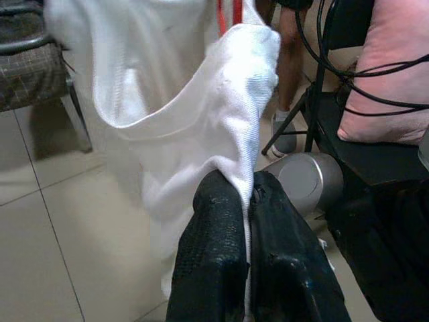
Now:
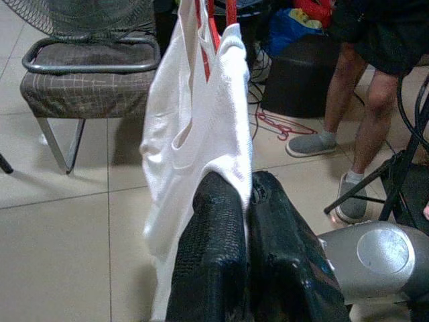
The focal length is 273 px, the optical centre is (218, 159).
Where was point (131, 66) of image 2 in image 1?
[18, 43]
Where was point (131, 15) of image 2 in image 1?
out of view
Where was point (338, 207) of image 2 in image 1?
[273, 146]
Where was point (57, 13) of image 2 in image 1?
out of view
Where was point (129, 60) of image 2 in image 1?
[13, 35]
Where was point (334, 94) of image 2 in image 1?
hidden
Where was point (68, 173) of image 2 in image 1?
out of view
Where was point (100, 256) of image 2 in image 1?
[51, 256]
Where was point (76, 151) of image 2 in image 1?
out of view
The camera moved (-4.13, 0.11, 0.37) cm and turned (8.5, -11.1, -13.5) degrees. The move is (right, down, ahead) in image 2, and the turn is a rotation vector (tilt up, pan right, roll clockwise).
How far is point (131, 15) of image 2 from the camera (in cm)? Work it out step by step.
In image 1: out of view, so can't triangulate
Depth ≈ 100.4 cm
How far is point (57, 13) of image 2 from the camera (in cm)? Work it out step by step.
In image 1: out of view, so can't triangulate
Depth ≈ 85.8 cm
